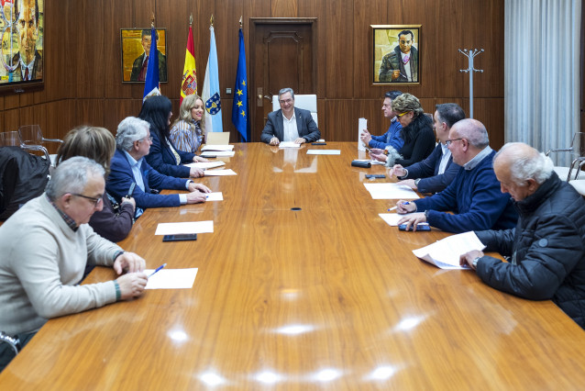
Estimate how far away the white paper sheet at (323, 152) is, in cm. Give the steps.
Opposite edges: (306, 152), (340, 152)
Physical size ≈ 35.2 cm
Size in the image = 340 - 306 = 34 px
Focal length ≈ 660 px
Distance from the camera = focal length * physical size / size in the image = 660 * 35.2 / 34 = 683.3 cm
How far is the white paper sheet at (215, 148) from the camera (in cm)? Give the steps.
Opposite edges: (201, 148), (234, 147)
Physical size ≈ 35.8 cm
Size in the image = sqrt((234 - 201)^2 + (148 - 147)^2) = 33 px
Distance from the camera = focal length * physical size / size in the image = 660 * 35.8 / 33 = 716.0 cm
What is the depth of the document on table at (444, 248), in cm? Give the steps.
Opposite edges: (417, 257), (475, 234)
Physical size ≈ 28.6 cm
Size in the image = sqrt((475 - 417)^2 + (257 - 234)^2) = 62 px
Distance from the camera = focal length * physical size / size in the image = 660 * 28.6 / 62 = 304.5 cm
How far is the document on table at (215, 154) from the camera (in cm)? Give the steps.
Opposite edges: (200, 154), (234, 154)
Physical size ≈ 35.2 cm
Size in the image = 234 - 200 = 34 px
Distance from the camera = focal length * physical size / size in the image = 660 * 35.2 / 34 = 683.3 cm
